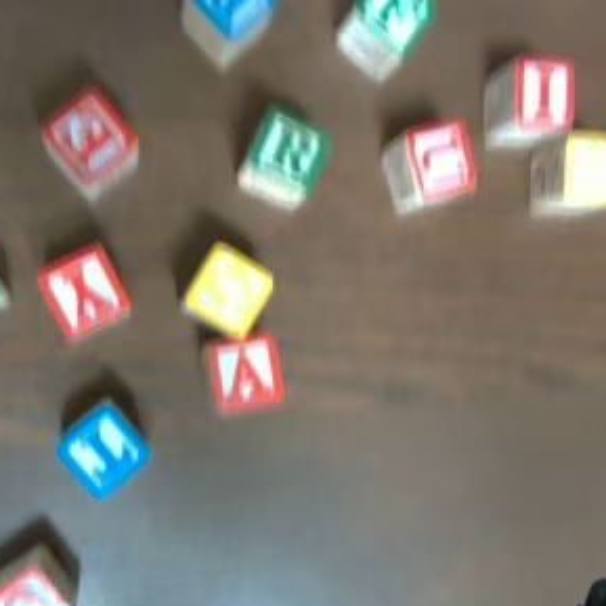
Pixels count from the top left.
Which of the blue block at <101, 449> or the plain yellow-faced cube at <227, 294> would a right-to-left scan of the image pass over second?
The blue block

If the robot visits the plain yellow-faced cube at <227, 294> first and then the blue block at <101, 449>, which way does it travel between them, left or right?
Left

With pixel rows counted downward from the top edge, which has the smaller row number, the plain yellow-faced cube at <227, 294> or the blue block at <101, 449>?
The plain yellow-faced cube

